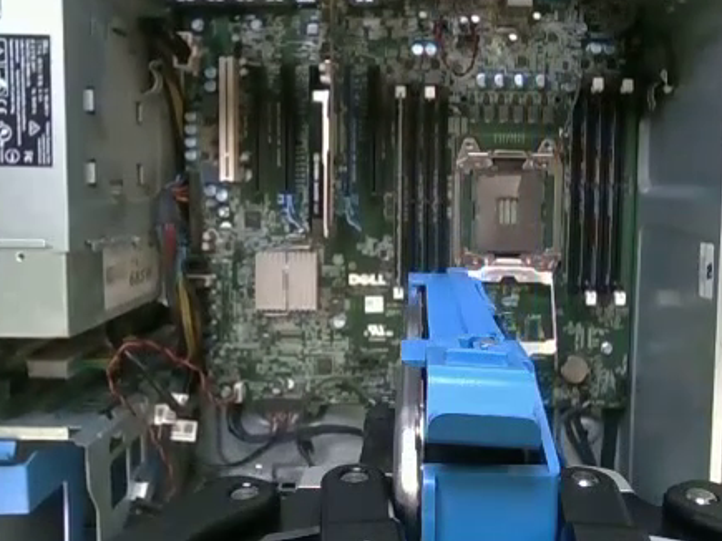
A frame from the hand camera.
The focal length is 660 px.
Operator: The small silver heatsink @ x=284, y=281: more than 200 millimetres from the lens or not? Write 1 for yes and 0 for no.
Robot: 1
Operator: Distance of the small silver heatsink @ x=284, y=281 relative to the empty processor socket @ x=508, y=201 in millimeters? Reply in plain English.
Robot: Close to 170 millimetres.
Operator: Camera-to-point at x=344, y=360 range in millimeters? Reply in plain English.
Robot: 489 millimetres.
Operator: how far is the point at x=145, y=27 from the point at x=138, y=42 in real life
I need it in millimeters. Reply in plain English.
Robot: They're about 13 millimetres apart.
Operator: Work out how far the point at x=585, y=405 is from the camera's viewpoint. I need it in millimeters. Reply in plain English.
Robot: I'd estimate 487 millimetres.
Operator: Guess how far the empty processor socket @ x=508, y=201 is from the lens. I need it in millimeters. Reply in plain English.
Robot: I'd say 463 millimetres.
